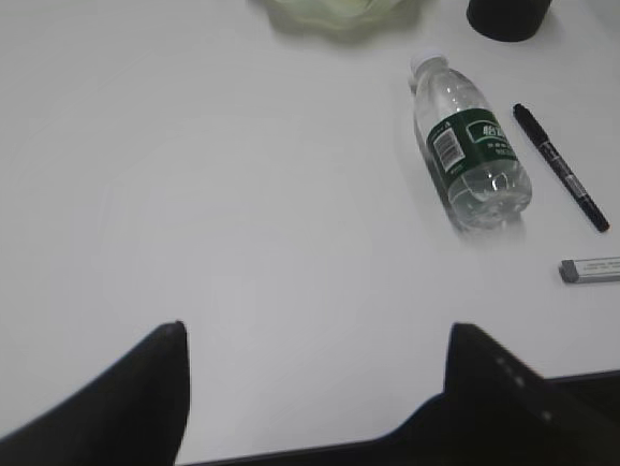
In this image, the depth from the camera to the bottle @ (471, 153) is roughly 401mm.
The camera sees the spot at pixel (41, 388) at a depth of 347mm.
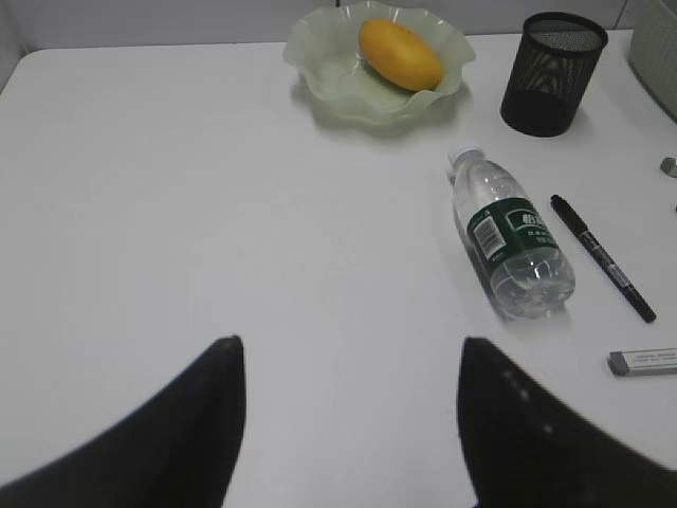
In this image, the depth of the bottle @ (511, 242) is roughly 398mm.
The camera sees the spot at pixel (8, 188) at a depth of 491mm.
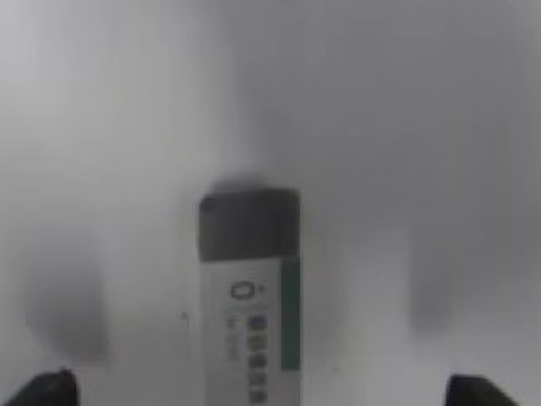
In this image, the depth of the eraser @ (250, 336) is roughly 131mm.
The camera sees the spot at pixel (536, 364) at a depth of 154mm.
